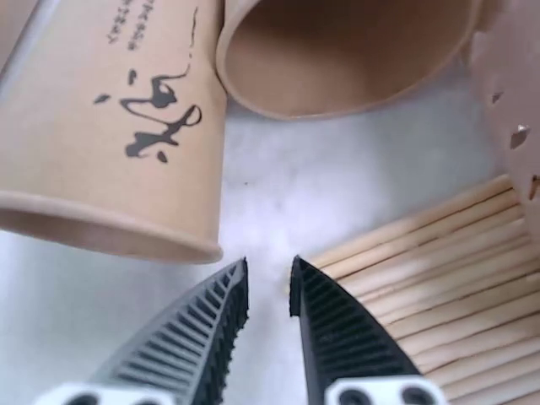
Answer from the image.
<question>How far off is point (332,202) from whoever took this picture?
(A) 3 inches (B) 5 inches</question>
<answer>B</answer>
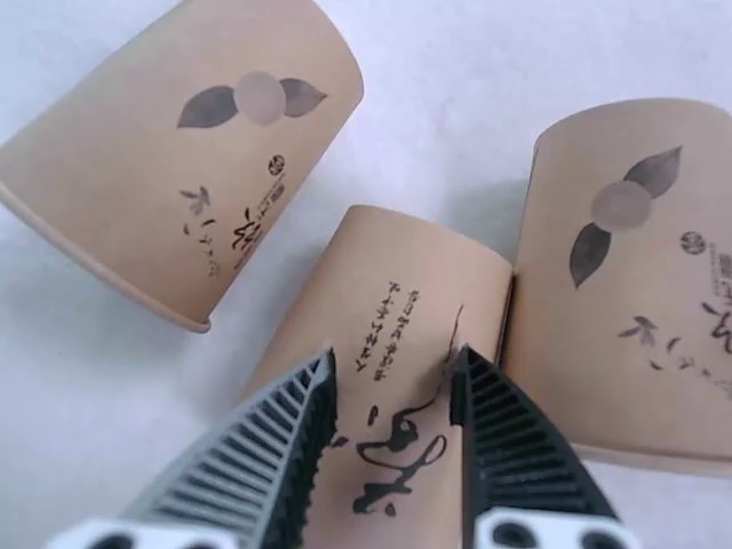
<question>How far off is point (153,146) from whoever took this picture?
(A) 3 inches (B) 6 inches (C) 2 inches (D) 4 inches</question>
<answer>D</answer>
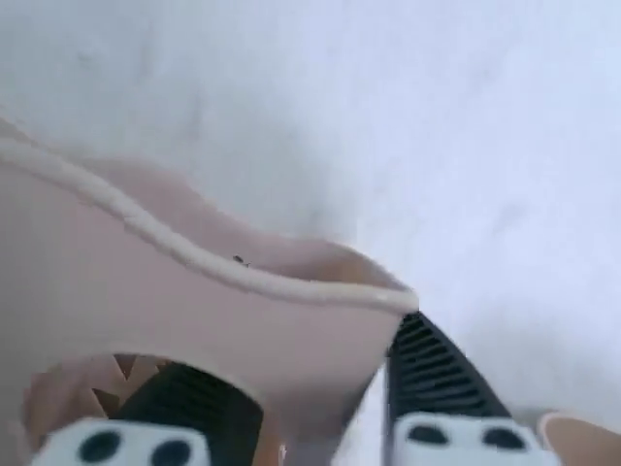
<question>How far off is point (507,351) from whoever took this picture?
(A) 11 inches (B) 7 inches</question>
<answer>B</answer>
